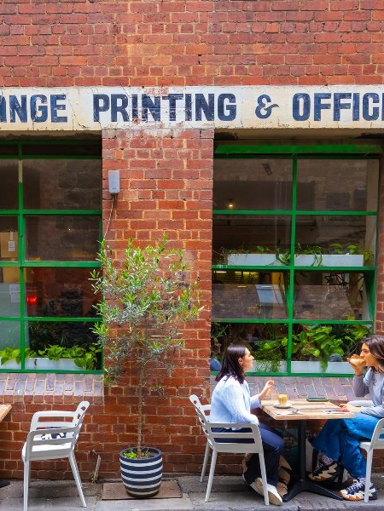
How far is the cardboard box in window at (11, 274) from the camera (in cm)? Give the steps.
Opposite edges: (2, 275), (19, 275)
Real size ~ 19.5 cm
Size in the image = 19 - 2 = 17 px
Focal length ~ 420 px
Distance = focal length * real size / size in the image = 420 * 19.5 / 17 = 481.8 cm
